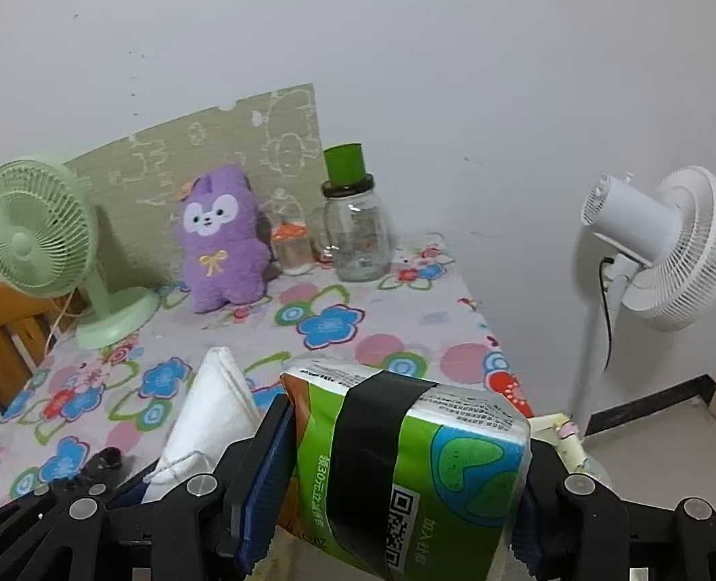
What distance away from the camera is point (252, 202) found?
2.026 ft

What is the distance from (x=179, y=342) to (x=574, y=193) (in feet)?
2.33

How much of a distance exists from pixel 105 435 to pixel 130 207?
0.43m

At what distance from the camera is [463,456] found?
78 mm

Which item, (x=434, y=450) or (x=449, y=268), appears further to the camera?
(x=449, y=268)

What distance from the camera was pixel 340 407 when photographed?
9.9cm

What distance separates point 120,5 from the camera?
0.49 metres

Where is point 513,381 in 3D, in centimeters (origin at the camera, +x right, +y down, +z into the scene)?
(14.7, 8.6, 36.9)

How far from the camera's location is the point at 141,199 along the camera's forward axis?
66.3cm

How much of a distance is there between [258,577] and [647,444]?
1224 mm

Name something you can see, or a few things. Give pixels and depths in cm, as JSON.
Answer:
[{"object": "white cloth", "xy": [208, 411], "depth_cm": 12.6}, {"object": "green tissue pack", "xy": [414, 472], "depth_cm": 8.3}, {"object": "white standing fan", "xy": [664, 249], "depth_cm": 52.3}]

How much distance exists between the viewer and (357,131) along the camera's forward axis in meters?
0.63

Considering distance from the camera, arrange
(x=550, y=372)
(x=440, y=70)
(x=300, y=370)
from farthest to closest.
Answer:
(x=550, y=372)
(x=440, y=70)
(x=300, y=370)

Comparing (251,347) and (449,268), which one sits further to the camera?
(449,268)

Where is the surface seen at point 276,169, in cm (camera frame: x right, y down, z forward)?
(-13.5, -19.8, 65.7)

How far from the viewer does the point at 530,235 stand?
72.5cm

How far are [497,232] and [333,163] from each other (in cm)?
34.7

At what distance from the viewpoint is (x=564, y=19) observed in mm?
531
